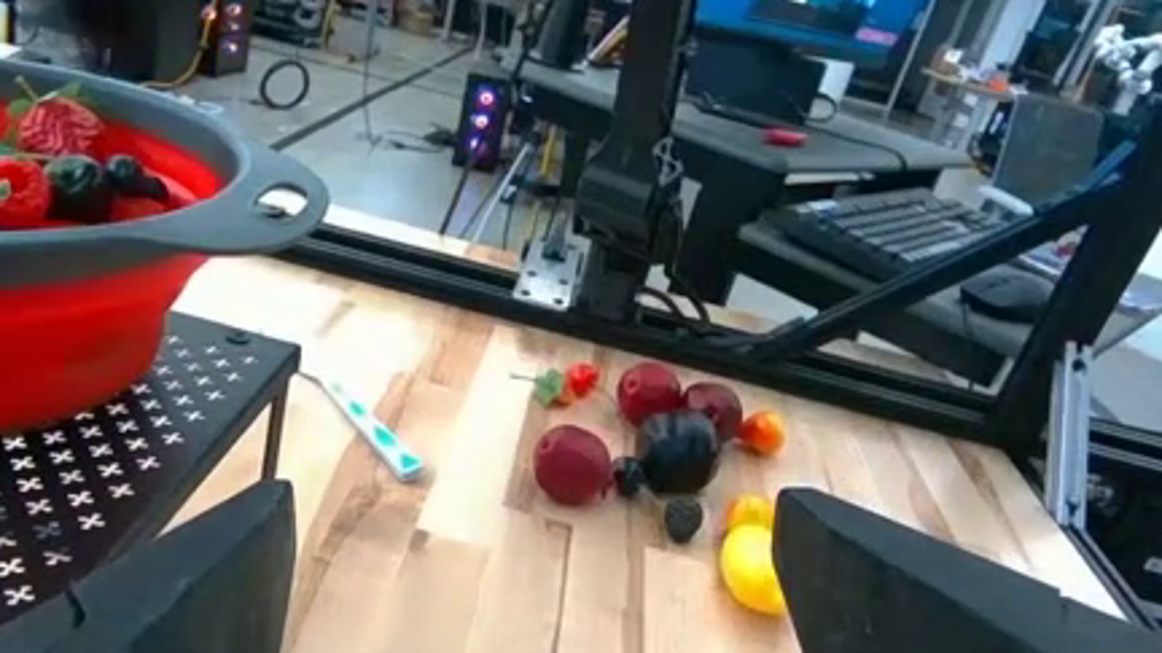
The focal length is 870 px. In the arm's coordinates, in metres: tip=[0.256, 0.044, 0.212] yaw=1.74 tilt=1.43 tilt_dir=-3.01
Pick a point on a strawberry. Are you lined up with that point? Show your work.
Strawberry: at (55, 122)
Where the gripper would land if lowered vertically: below the picture
Gap right in the picture ≈ -0.145 m
Gap up in the picture ≈ 0.213 m
Picture right, in the arm's axes = (cos(yaw), sin(yaw)) = (cos(1.74), sin(1.74)) = (-0.168, 0.986)
Picture up, in the arm's axes = (-sin(yaw), cos(yaw)) = (-0.986, -0.168)
Move = gap right · picture right + gap up · picture up = -0.145 · (-0.168, 0.986) + 0.213 · (-0.986, -0.168) = (-0.186, -0.179) m
New position = tip + move = (0.256, 0.044) + (-0.186, -0.179) = (0.070, -0.135) m
Length of the move = √((-0.186)² + (-0.179)²) = 0.258 m
Lined up (within 0.02 m)? 0.258 ≥ 0.02, so no
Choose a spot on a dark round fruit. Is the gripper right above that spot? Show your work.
Dark round fruit: at (676, 436)
Where the gripper would land if lowered vertically: below the picture
Gap right in the picture ≈ 0.156 m
Gap up in the picture ≈ 0.345 m
Picture right, in the arm's axes = (cos(yaw), sin(yaw)) = (cos(1.74), sin(1.74)) = (-0.168, 0.986)
Picture up, in the arm's axes = (-sin(yaw), cos(yaw)) = (-0.986, -0.168)
Move = gap right · picture right + gap up · picture up = 0.156 · (-0.168, 0.986) + 0.345 · (-0.986, -0.168) = (-0.366, 0.096) m
New position = tip + move = (0.256, 0.044) + (-0.366, 0.096) = (-0.110, 0.140) m
Length of the move = √((-0.366)² + 0.096²) = 0.378 m
Lined up (within 0.02 m)? 0.378 ≥ 0.02, so no
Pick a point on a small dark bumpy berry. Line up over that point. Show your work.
Small dark bumpy berry: at (681, 519)
Where the gripper would land if lowered vertically: below the picture
Gap right in the picture ≈ 0.158 m
Gap up in the picture ≈ 0.299 m
Picture right, in the arm's axes = (cos(yaw), sin(yaw)) = (cos(1.74), sin(1.74)) = (-0.168, 0.986)
Picture up, in the arm's axes = (-sin(yaw), cos(yaw)) = (-0.986, -0.168)
Move = gap right · picture right + gap up · picture up = 0.158 · (-0.168, 0.986) + 0.299 · (-0.986, -0.168) = (-0.321, 0.106) m
New position = tip + move = (0.256, 0.044) + (-0.321, 0.106) = (-0.065, 0.150) m
Length of the move = √((-0.321)² + 0.106²) = 0.338 m
Already lined up (within 0.02 m)? 0.338 ≥ 0.02, so no
